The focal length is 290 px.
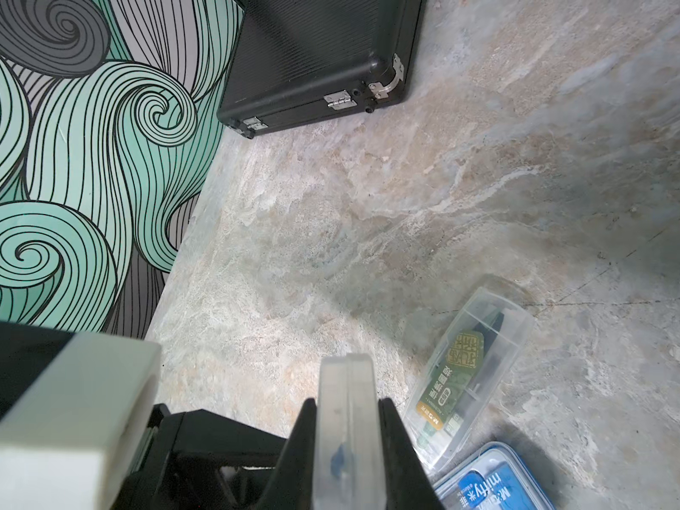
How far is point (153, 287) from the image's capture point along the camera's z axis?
23.46 inches

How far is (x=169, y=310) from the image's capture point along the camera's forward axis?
1.671ft

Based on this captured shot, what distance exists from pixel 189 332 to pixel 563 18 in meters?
0.560

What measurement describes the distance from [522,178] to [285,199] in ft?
0.897

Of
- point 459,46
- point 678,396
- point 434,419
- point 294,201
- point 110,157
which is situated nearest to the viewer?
point 678,396

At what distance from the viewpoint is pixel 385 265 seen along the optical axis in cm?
27.8

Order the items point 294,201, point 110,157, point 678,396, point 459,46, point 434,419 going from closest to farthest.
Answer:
point 678,396 → point 434,419 → point 459,46 → point 294,201 → point 110,157

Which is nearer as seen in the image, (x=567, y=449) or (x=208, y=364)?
(x=567, y=449)

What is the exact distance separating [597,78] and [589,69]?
1.0 centimetres

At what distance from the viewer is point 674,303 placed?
0.164 m

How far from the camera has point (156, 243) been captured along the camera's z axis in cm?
57.9

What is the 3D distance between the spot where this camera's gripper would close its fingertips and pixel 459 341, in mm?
160

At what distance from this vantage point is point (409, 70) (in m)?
0.312

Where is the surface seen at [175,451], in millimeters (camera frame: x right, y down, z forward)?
(-73, 82, 128)

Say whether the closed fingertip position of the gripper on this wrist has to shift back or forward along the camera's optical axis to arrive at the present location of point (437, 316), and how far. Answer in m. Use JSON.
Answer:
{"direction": "forward", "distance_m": 0.143}

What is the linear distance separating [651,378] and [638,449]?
0.037 m

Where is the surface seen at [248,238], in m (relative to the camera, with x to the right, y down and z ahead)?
(-0.133, -0.023, 0.420)

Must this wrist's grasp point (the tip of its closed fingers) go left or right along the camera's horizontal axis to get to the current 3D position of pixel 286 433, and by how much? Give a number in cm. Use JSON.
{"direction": "left", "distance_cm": 5.7}

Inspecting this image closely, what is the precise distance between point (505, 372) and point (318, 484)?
185 millimetres

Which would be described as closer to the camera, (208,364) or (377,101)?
(377,101)

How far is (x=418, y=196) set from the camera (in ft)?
0.898

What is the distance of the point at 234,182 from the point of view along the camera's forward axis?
0.477 meters

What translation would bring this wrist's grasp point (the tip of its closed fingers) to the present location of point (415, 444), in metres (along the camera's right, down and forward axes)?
(0.058, 0.089, 0.131)

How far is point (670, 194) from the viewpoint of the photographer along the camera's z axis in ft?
0.571

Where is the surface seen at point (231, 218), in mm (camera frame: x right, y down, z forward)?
(-172, -54, 457)

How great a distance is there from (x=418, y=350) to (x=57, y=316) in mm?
622

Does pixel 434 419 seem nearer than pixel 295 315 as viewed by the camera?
Yes
